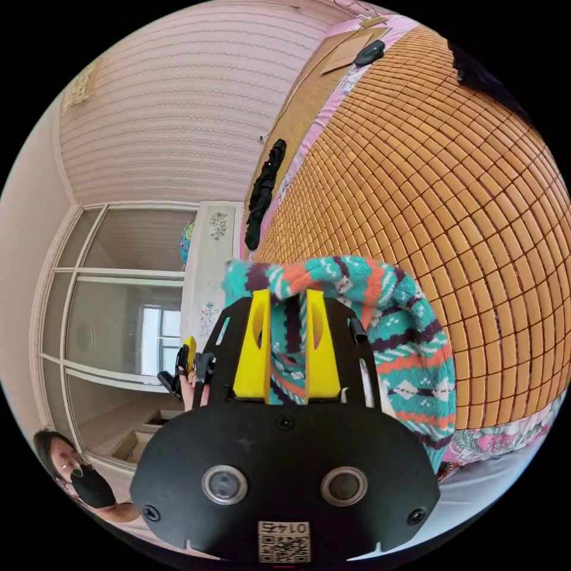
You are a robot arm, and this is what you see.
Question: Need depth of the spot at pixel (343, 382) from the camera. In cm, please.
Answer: 6.1 cm.

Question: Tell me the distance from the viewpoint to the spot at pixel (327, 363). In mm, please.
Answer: 70 mm.

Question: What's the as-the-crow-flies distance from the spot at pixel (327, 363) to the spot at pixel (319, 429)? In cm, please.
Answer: 3.2 cm.

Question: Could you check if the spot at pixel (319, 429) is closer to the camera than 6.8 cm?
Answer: Yes.

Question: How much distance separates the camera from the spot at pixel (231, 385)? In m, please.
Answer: 0.061 m.

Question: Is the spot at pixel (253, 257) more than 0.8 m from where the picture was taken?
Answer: Yes.

